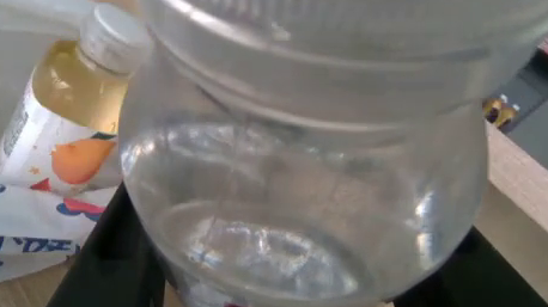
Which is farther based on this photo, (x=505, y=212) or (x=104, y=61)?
(x=505, y=212)

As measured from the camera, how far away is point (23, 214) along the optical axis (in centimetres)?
19.4

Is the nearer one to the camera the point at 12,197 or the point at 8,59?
the point at 12,197

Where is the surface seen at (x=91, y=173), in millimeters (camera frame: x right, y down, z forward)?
(-119, 13, 242)

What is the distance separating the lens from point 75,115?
212 mm

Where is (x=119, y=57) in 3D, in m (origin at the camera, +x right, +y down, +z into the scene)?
(-0.086, -0.054, 0.209)

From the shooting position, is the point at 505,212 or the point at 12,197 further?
the point at 505,212

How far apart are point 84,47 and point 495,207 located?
27.8cm

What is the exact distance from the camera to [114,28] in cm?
20.5

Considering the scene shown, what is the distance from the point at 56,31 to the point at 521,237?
1.233ft

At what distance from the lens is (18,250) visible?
0.229m

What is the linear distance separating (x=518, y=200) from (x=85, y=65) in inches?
10.50

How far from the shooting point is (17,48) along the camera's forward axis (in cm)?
29.6

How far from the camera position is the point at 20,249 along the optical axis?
0.230 metres

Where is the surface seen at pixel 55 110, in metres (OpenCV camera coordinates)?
(-0.124, -0.025, 0.209)

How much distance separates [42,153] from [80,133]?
2.8cm

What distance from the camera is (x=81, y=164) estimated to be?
0.231 meters

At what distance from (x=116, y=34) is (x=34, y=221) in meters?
0.111

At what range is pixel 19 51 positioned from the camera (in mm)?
299

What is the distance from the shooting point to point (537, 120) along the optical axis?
191.1 centimetres

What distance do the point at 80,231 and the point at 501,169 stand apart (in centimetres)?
25.3
